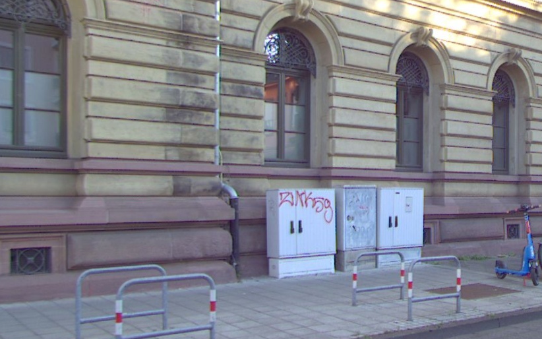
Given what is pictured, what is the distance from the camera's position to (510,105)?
1544cm

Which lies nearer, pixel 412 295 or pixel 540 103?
pixel 412 295

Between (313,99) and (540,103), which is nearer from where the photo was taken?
(313,99)

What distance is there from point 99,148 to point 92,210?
86cm

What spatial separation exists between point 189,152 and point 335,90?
322 centimetres

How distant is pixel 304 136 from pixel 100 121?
422cm

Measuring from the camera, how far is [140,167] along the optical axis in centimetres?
954

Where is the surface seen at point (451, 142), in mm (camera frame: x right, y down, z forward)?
(3856, -564, 13563)

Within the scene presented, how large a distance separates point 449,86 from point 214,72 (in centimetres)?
559

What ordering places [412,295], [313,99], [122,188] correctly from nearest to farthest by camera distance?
[412,295] < [122,188] < [313,99]

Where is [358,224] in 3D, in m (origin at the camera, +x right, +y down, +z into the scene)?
(1.54, 0.92, 11.34)

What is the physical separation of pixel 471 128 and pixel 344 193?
4244mm

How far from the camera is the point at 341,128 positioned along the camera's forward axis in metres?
12.0

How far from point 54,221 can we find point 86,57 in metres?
2.19

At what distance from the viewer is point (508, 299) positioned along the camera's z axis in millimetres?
8488

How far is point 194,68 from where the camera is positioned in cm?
1010

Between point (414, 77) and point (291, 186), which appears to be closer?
point (291, 186)

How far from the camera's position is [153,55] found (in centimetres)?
973

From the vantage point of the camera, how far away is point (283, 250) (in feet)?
34.5

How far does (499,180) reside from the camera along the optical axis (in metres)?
14.9

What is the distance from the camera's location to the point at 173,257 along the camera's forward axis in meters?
9.66

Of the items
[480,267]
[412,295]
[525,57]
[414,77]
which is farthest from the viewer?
[525,57]

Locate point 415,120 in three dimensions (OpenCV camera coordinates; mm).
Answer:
(3187, -1046, 14110)
